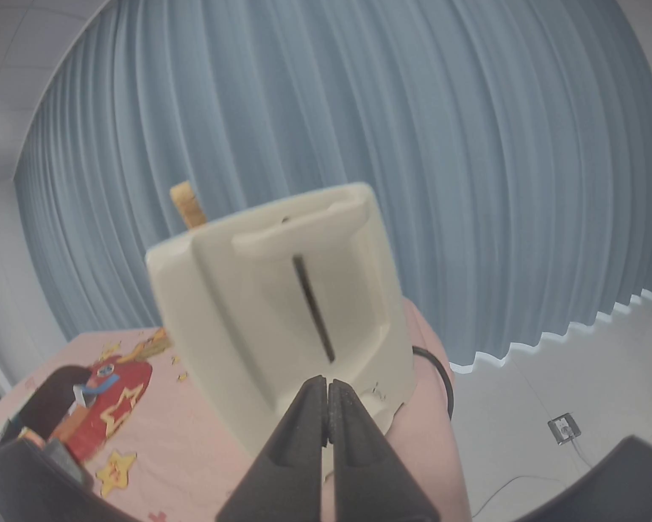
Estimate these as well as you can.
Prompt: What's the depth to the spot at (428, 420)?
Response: 5.0 inches

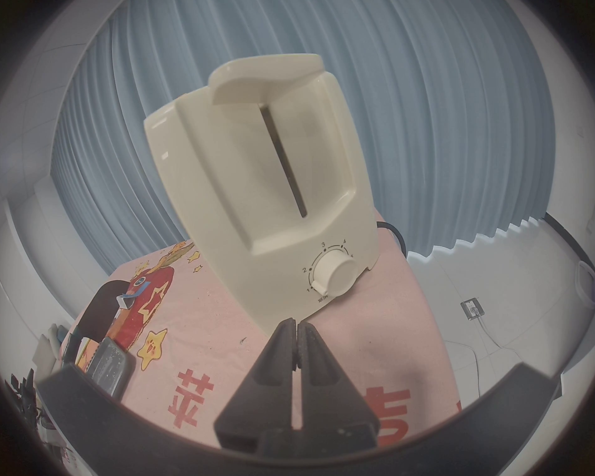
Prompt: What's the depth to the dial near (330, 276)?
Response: 3.7 inches

